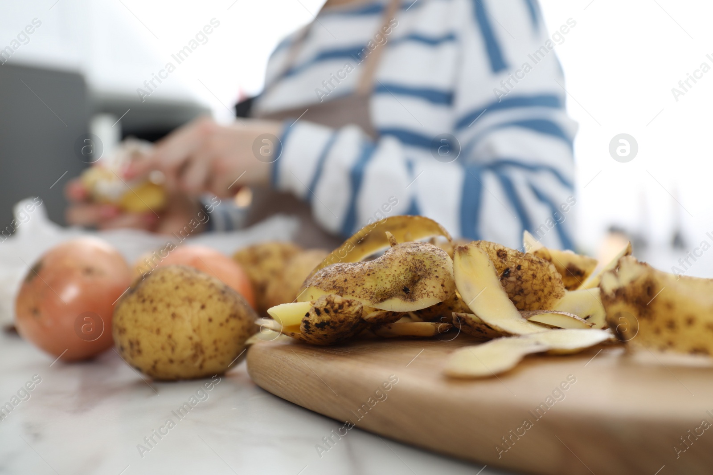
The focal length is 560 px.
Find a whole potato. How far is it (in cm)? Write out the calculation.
Pixel: (181, 325)
Endpoints: (114, 323), (256, 327)
Apparent size = √((256 - 114)² + (327 - 323)²) = 142 px
Physical size ≈ 7.5 cm
Distance from the camera = focal length × physical size / apparent size = 560 × 7.5 / 142 = 29.6 cm
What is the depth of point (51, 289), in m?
0.339
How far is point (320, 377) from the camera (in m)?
0.249
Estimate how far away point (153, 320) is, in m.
0.287
